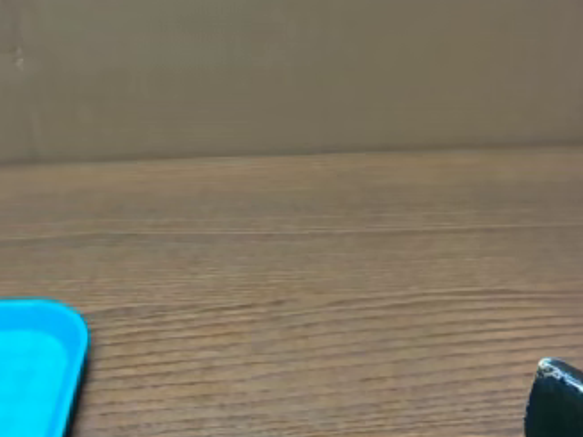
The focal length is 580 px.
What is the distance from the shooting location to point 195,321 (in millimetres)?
382

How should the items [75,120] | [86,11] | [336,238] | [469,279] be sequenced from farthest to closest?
[75,120]
[86,11]
[336,238]
[469,279]

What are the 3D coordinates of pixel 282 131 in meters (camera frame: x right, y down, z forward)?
(-0.011, -0.093, 0.612)

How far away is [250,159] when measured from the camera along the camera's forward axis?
60.8 cm

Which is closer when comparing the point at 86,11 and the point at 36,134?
the point at 86,11

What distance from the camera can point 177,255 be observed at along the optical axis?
44.9cm

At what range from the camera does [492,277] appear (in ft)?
1.417

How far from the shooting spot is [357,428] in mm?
312

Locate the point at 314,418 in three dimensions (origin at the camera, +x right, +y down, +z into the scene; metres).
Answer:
(0.011, 0.105, 0.317)

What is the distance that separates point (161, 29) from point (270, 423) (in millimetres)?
387

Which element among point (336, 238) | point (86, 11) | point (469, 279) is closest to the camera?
point (469, 279)

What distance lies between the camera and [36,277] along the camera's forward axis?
420 millimetres

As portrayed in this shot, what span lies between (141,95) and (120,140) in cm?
5.6

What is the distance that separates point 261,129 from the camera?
0.608 metres

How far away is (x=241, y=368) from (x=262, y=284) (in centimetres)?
8.3

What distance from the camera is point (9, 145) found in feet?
1.924

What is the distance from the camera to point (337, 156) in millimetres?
620

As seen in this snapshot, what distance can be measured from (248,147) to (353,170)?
116mm

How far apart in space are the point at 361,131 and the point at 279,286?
0.862 feet

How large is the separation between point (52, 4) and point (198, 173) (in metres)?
0.214

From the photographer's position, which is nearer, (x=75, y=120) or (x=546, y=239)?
(x=546, y=239)

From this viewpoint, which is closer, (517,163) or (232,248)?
(232,248)

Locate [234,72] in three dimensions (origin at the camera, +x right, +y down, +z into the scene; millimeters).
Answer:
(-58, -148, 572)
